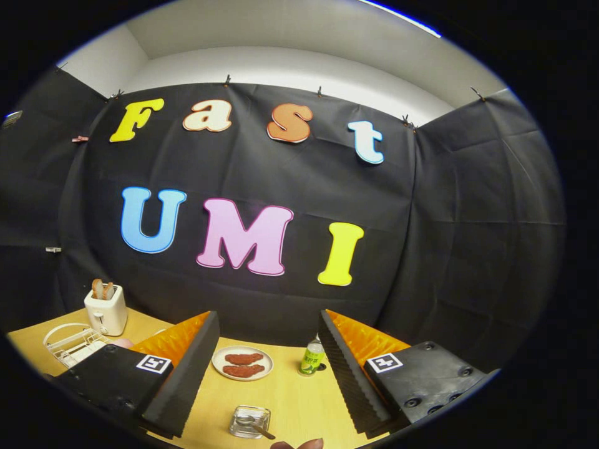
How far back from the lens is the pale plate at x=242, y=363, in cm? 48.6
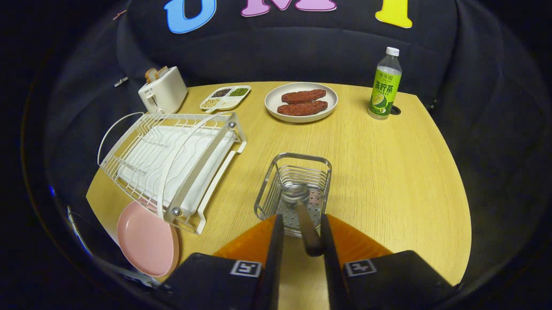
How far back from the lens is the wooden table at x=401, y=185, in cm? 25.6
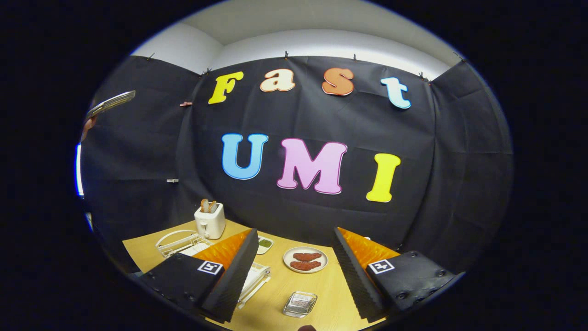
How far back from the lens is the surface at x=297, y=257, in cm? 56.6
